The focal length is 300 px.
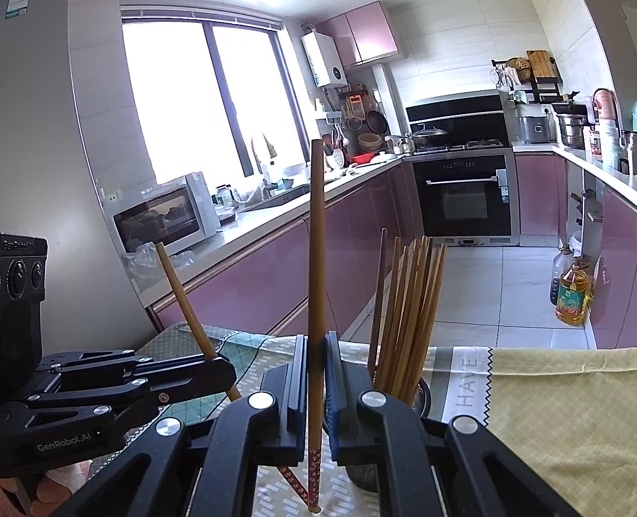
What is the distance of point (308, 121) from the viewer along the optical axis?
2.290 metres

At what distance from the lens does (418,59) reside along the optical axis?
7.145 ft

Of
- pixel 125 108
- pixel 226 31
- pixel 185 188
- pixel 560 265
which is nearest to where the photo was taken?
pixel 185 188

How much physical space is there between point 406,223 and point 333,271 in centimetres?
111.4

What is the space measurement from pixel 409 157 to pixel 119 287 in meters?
2.171

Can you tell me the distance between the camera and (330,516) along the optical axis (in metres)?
0.194

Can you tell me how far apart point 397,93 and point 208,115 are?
5.910 ft

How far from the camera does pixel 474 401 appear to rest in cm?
26.7

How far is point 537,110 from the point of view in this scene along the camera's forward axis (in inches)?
69.82

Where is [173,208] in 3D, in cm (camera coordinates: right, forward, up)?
(-48.4, 90.3, 17.0)

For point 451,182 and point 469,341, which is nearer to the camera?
point 469,341

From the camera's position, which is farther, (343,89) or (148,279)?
(343,89)

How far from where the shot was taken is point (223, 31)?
1.608m

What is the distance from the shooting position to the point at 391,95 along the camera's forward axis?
2.437 meters

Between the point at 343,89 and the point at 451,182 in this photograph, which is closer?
the point at 451,182

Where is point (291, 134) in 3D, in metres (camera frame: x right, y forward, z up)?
(-0.217, 2.279, 1.020)

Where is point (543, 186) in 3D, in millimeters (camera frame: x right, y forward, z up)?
(1640, 1666, 546)

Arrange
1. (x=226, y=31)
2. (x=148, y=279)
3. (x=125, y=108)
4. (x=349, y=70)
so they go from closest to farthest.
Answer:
(x=148, y=279) < (x=125, y=108) < (x=226, y=31) < (x=349, y=70)

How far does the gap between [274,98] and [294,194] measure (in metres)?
0.963

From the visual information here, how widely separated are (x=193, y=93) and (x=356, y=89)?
1.687 metres

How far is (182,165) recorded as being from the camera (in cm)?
145.4

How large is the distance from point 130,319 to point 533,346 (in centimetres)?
156.6

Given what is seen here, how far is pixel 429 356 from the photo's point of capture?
342 mm
